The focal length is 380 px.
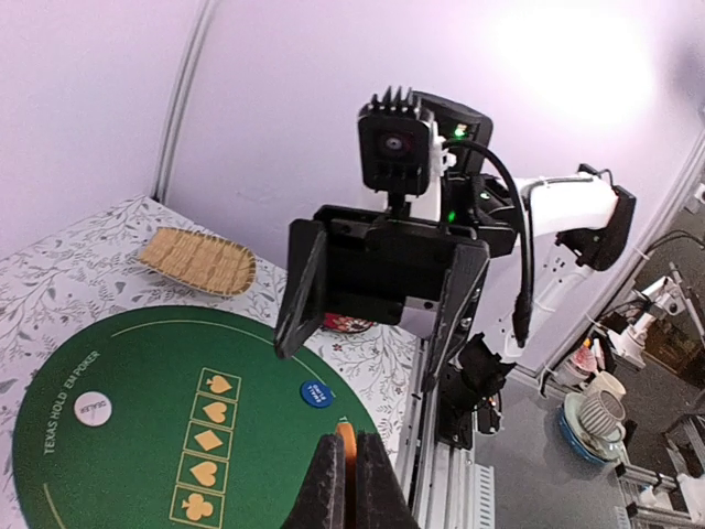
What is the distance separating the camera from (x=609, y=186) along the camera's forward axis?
385 millimetres

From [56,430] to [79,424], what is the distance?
1.20 inches

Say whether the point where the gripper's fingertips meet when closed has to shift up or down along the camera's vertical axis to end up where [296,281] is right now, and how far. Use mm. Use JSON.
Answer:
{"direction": "up", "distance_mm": 41}

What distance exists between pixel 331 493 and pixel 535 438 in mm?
729

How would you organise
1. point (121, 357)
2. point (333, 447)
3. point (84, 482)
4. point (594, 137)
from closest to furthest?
1. point (333, 447)
2. point (84, 482)
3. point (121, 357)
4. point (594, 137)

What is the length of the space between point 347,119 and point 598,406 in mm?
791

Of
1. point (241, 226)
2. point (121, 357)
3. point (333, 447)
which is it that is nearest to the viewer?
point (333, 447)

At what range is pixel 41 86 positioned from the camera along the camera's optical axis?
1.262 ft

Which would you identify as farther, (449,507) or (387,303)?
(449,507)

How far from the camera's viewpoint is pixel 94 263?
0.543 meters

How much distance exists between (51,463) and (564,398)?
98.3 centimetres

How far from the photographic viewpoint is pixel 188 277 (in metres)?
0.612

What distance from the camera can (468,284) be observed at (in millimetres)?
183

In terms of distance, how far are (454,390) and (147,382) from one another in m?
0.477

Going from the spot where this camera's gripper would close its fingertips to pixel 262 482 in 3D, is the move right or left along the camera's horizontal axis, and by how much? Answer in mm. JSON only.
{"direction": "left", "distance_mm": 102}

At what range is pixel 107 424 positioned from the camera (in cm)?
34.6

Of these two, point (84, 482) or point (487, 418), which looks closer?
point (84, 482)

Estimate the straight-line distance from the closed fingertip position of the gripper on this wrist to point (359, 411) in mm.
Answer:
475

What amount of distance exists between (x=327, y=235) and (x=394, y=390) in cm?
44.6

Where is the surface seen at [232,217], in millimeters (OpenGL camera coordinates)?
(-266, 95, -826)

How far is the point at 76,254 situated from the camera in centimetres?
53.8

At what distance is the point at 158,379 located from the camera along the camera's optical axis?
0.433 m

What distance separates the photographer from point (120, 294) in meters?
0.520

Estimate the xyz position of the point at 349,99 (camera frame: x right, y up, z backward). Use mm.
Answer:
(1, 298, -660)

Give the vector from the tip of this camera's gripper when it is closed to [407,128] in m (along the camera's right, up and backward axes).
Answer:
(0.027, 0.114, -0.077)

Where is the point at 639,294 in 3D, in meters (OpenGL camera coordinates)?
(0.658, -0.081, -0.674)

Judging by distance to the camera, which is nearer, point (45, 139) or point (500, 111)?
point (45, 139)
